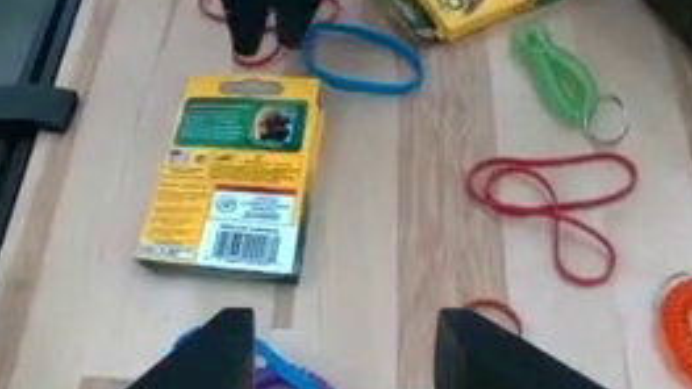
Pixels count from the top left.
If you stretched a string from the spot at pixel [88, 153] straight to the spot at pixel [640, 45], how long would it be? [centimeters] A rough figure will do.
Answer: 29 centimeters
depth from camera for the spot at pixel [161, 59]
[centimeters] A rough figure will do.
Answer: 46 centimeters
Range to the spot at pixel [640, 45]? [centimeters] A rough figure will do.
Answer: 45 centimeters
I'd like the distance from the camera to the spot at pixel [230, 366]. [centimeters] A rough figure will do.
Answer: 8 centimeters
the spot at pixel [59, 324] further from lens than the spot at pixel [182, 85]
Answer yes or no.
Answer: No
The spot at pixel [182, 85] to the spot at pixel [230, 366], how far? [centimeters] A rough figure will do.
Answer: 38 centimeters
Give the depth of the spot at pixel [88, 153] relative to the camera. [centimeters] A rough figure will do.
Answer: 42 centimeters
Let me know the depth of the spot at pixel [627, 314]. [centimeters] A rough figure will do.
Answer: 36 centimeters
